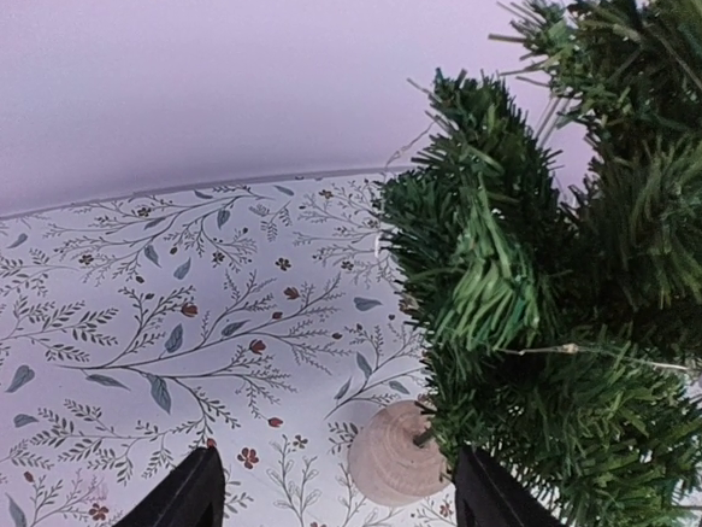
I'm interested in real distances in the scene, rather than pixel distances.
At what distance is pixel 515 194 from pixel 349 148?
0.499m

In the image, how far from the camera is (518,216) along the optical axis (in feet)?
0.395

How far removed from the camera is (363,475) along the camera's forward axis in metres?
0.291

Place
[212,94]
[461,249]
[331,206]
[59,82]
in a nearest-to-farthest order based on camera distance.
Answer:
[461,249] → [59,82] → [212,94] → [331,206]

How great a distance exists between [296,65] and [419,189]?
0.384 meters

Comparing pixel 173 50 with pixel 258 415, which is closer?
pixel 258 415

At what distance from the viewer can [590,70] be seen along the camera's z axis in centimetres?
10.1

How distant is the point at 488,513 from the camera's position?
0.074 metres

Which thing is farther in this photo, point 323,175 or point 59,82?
point 323,175

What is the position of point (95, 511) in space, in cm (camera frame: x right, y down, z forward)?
(-18.6, 18.3, 22.3)

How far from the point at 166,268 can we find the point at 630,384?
398 millimetres

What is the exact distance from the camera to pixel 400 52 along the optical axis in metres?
0.499

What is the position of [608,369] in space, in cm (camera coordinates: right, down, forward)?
(7.0, 2.9, 9.4)

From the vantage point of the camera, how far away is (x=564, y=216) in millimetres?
125

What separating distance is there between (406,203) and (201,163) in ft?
1.368

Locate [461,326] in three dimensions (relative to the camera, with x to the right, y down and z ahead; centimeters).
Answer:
(2.8, 1.6, 9.9)

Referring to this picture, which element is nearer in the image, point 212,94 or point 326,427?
point 326,427

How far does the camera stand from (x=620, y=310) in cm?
10.9

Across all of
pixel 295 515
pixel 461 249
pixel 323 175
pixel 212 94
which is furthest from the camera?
pixel 323 175

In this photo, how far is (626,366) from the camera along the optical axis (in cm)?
9.3

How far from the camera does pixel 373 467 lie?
279mm

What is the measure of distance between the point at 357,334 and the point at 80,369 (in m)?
0.265

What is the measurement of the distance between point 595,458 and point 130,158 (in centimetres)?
50.0
